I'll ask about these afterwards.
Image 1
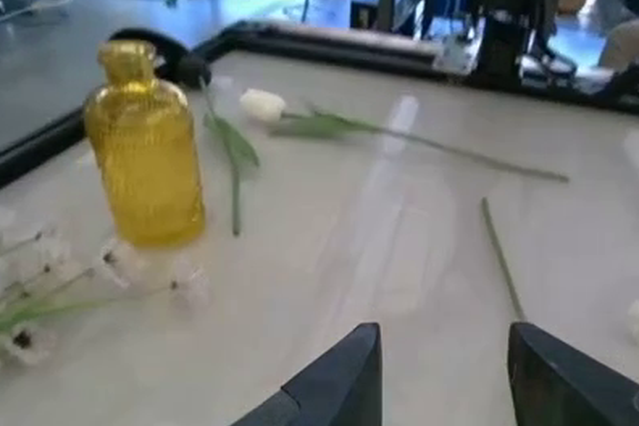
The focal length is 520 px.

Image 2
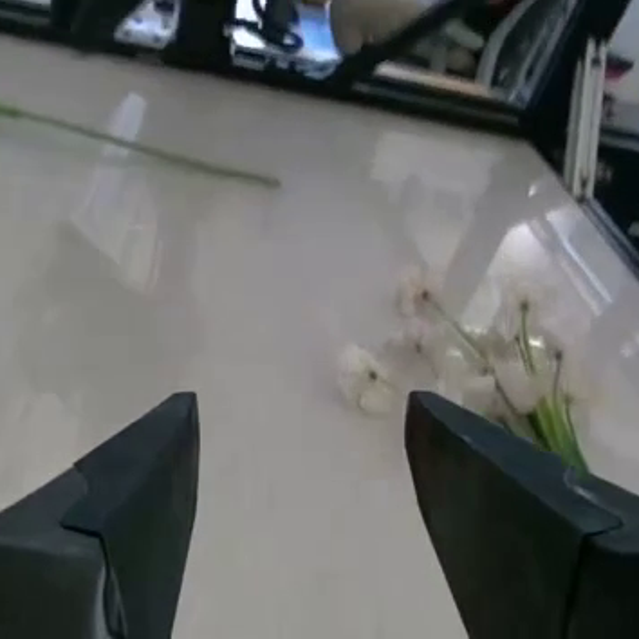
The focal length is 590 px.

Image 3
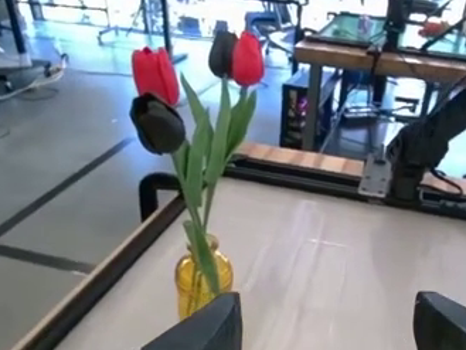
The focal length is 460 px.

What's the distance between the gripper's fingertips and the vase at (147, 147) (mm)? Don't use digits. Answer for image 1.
Two hundred eighty-four millimetres

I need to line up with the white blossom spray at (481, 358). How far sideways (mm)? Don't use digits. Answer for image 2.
One hundred ten millimetres to the right

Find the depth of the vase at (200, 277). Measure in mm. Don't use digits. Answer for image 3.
Four hundred ninety millimetres

